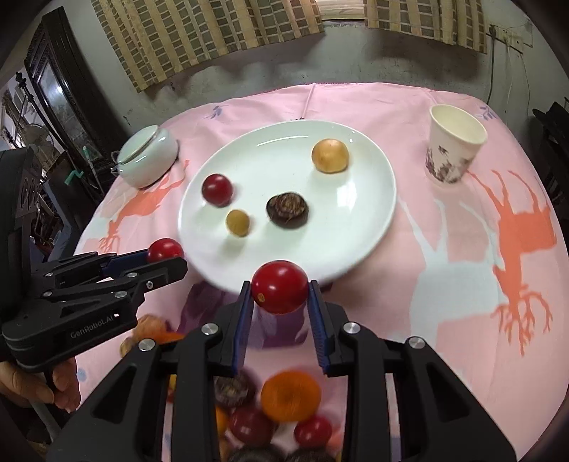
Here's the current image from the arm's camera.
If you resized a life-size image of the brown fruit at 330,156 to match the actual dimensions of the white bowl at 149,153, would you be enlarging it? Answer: yes
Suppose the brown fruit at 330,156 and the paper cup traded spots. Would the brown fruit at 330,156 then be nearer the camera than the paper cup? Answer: yes
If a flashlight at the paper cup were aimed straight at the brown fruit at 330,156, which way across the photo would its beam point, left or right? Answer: left
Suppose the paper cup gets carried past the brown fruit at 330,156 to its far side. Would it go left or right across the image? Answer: left
